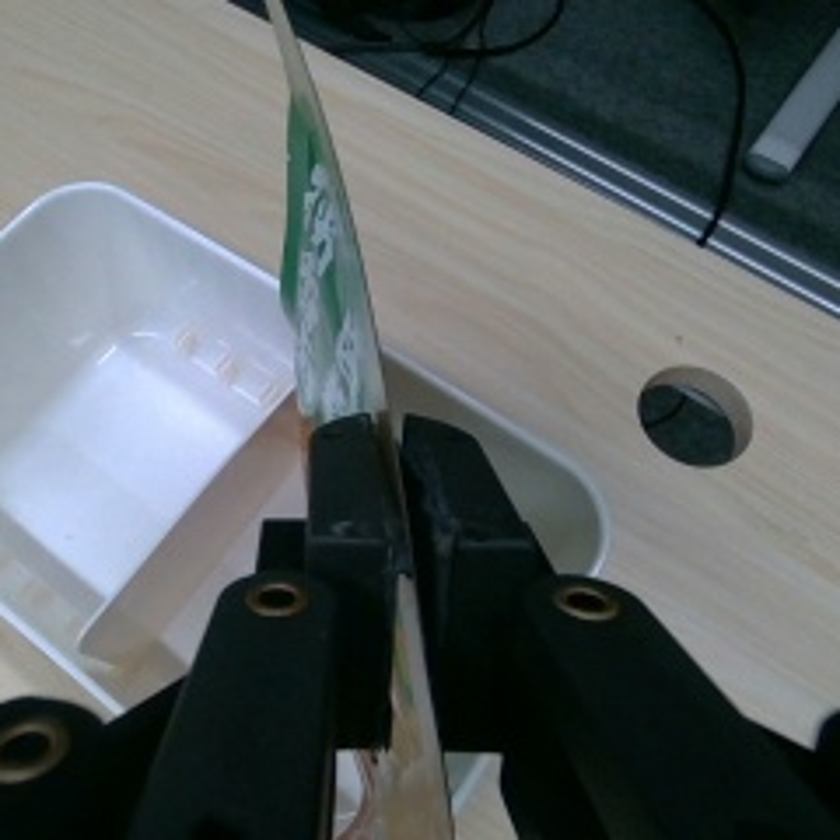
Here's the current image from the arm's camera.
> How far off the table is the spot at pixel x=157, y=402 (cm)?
0.0 cm.
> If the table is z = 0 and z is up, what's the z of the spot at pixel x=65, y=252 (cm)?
6.8 cm.
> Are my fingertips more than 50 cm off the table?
Nope.
